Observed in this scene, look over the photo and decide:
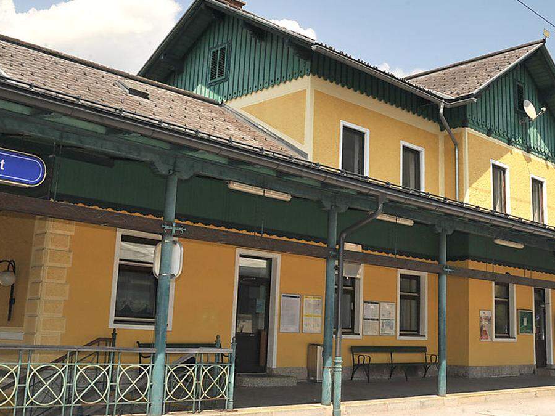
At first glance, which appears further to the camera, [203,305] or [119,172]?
[203,305]

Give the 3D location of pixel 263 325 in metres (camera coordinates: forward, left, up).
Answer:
(12.64, 0.28, -2.37)

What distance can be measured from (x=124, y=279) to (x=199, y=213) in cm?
182

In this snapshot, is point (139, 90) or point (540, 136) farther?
point (540, 136)

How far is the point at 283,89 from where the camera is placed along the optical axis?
13.3 metres

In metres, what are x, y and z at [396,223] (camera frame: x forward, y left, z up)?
(12.70, -2.39, -0.31)

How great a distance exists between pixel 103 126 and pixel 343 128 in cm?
736

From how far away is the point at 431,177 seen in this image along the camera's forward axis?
50.8ft

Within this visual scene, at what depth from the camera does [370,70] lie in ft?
43.2

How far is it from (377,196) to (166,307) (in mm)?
3890

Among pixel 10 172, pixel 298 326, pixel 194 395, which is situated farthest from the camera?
pixel 298 326

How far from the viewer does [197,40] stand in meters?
16.0

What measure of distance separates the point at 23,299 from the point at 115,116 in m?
4.79

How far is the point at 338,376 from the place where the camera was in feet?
31.1

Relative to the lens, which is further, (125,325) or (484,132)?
(484,132)

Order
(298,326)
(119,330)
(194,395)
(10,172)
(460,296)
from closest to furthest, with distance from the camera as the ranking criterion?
1. (10,172)
2. (194,395)
3. (119,330)
4. (298,326)
5. (460,296)

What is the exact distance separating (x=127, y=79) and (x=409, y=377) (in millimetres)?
9335

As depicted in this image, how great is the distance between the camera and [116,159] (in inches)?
365

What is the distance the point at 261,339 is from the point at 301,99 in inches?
195

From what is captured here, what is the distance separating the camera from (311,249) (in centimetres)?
943

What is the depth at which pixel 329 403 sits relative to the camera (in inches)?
377

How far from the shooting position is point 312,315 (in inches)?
523

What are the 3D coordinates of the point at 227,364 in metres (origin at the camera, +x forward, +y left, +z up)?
(8.41, 0.68, -2.11)
